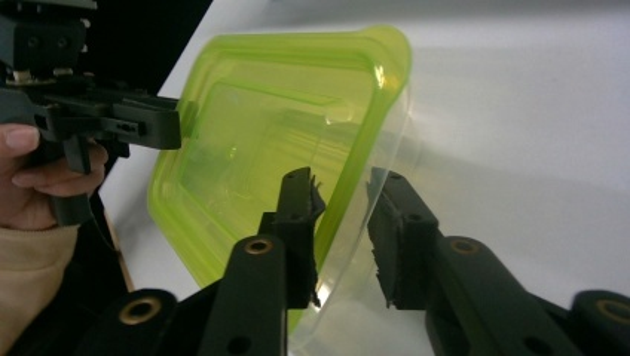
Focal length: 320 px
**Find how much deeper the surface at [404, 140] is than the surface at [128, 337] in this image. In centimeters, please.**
roughly 10.6 cm

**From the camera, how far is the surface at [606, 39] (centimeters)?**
roughly 11.5 cm

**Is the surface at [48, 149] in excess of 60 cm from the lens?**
nope

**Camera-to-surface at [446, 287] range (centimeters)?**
roughly 6.4 cm

